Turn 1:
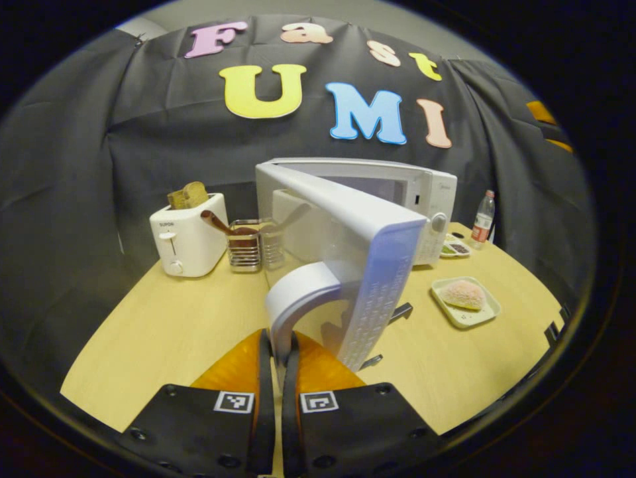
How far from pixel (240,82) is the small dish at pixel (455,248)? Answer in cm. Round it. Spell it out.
one hundred four centimetres
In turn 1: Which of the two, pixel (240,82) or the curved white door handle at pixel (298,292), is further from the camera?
pixel (240,82)
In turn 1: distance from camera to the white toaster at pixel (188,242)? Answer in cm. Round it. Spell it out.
thirty-nine centimetres
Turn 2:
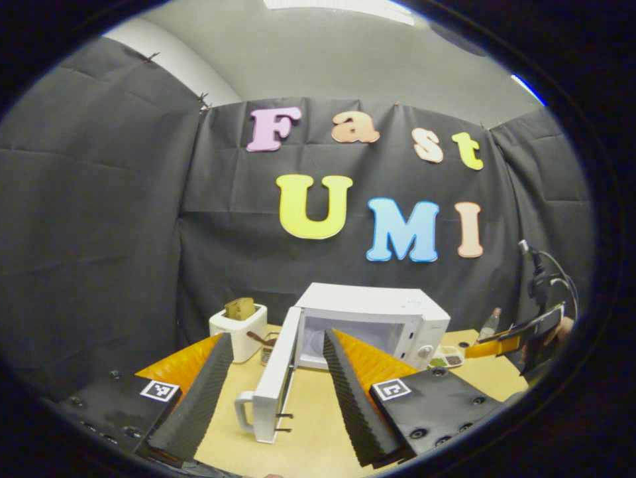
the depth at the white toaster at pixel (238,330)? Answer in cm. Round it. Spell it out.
fifty-four centimetres
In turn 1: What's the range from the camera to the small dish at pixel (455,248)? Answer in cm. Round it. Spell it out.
sixty-one centimetres
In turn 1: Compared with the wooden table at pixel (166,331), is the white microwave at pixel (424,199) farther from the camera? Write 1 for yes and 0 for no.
1
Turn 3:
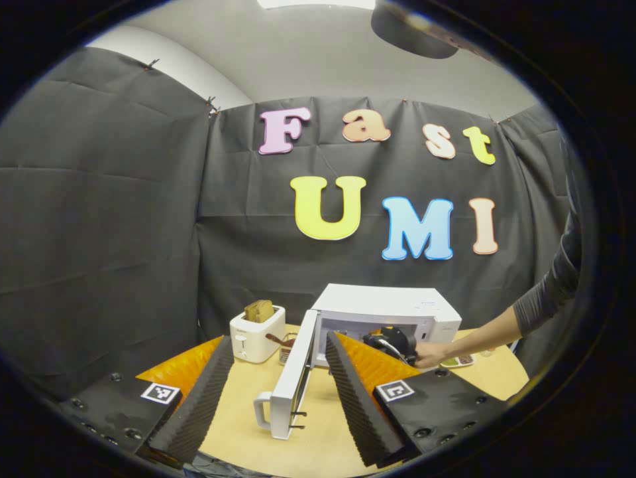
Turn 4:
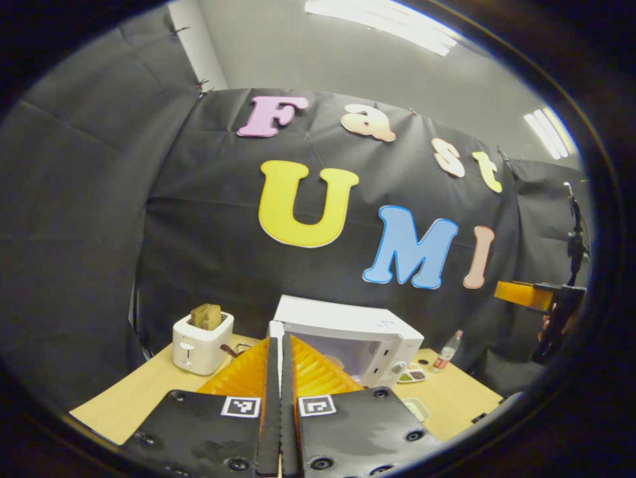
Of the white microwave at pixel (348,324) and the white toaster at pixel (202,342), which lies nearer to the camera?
the white toaster
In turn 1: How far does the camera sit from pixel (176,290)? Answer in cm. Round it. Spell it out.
thirty-eight centimetres
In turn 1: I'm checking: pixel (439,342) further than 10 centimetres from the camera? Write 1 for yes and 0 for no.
1
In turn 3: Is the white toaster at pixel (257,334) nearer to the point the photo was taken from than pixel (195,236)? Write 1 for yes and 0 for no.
1
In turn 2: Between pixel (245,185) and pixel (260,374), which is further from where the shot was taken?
pixel (245,185)
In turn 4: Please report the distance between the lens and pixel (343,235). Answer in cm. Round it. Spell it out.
eighty-two centimetres
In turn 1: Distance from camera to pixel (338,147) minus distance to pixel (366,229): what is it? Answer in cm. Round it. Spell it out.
seventy centimetres
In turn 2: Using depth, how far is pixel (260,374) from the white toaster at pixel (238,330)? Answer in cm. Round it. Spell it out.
nineteen centimetres
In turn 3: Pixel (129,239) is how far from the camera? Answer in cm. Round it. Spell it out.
sixty centimetres
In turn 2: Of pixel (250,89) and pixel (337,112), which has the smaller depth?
pixel (337,112)
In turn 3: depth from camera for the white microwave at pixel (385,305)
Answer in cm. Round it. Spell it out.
sixty-two centimetres
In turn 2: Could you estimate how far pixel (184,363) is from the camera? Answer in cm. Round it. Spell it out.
nine centimetres
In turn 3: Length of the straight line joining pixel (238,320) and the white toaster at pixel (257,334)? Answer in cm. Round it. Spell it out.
nine centimetres
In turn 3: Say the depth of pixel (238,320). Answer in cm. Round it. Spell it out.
sixty-two centimetres
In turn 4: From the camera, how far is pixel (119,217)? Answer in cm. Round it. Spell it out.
fifty-four centimetres
